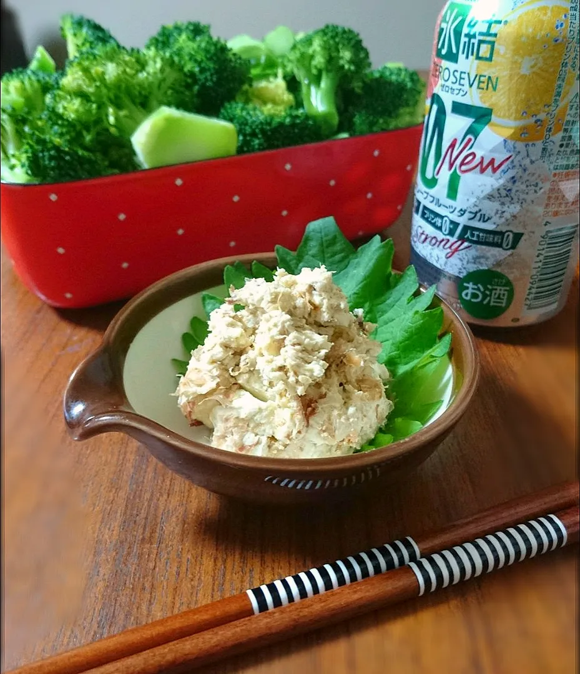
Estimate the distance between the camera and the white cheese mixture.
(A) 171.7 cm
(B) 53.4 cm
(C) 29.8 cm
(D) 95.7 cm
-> (C) 29.8 cm
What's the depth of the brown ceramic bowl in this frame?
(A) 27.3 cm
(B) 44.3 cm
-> (A) 27.3 cm
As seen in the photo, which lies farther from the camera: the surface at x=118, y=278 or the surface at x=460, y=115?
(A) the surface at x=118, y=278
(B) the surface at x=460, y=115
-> (A) the surface at x=118, y=278
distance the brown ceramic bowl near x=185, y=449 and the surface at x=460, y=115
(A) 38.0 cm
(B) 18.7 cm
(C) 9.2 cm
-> (B) 18.7 cm
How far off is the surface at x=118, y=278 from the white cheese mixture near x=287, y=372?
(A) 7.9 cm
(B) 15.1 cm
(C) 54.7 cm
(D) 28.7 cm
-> (B) 15.1 cm
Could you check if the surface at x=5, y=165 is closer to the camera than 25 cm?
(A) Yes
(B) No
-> (B) No
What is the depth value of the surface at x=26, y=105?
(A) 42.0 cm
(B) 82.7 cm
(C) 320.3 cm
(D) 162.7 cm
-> (A) 42.0 cm
